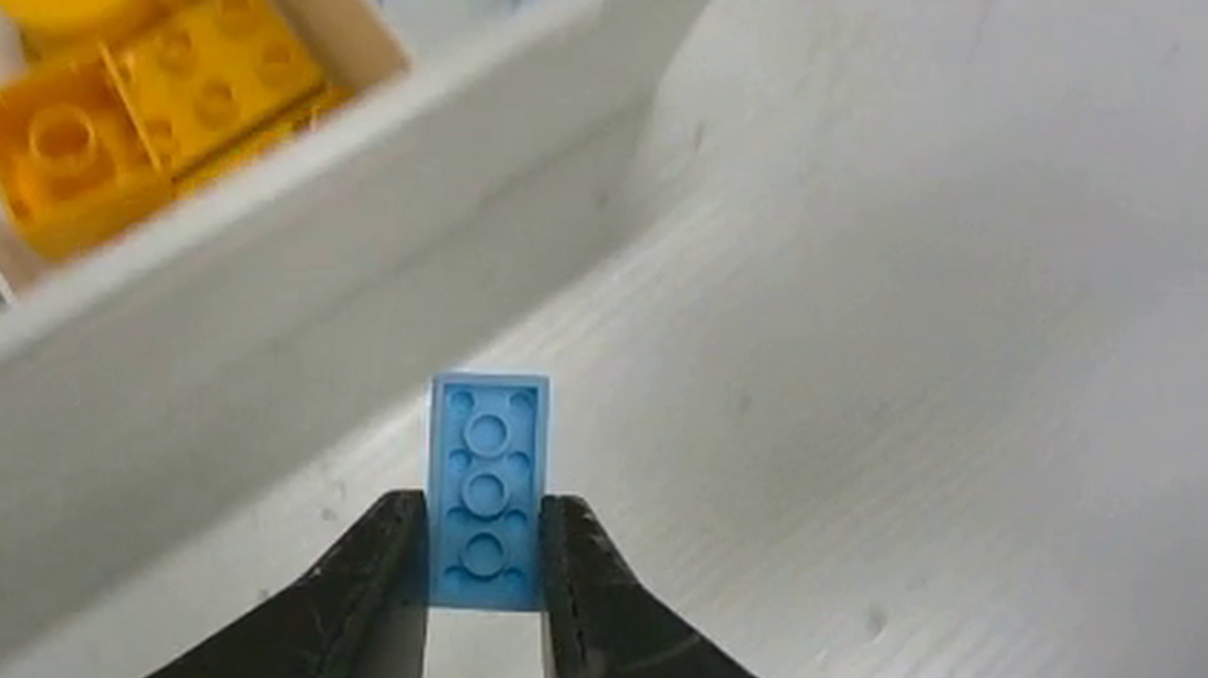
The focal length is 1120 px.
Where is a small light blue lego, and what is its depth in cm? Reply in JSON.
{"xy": [490, 419], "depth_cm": 14.8}
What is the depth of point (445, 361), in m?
0.271
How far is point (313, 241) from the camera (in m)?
0.216
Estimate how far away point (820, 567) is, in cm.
26.9
